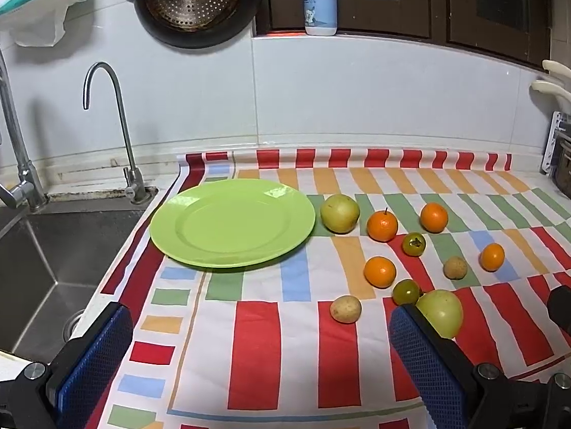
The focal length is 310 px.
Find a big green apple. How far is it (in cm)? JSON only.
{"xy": [443, 312], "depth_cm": 22.6}
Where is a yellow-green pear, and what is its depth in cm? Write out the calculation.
Position in the image: (339, 214)
Endpoints: (322, 204), (357, 223)
Span in the image = sqrt((357 - 322)^2 + (223 - 204)^2) = 40 px
True span: about 5.1 cm
Distance from the camera = focal length * true span / span in the image = 310 * 5.1 / 40 = 39.5 cm
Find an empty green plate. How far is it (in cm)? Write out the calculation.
Position in the image: (231, 223)
Endpoints: (149, 226), (315, 221)
Span in the image = sqrt((315 - 149)^2 + (226 - 221)^2) = 166 px
True span: about 22.0 cm
Distance from the camera = focal length * true span / span in the image = 310 * 22.0 / 166 = 41.1 cm
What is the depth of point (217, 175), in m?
0.586
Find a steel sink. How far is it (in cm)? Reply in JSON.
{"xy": [10, 273], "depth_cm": 48.9}
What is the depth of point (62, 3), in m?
0.375
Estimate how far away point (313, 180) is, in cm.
53.6
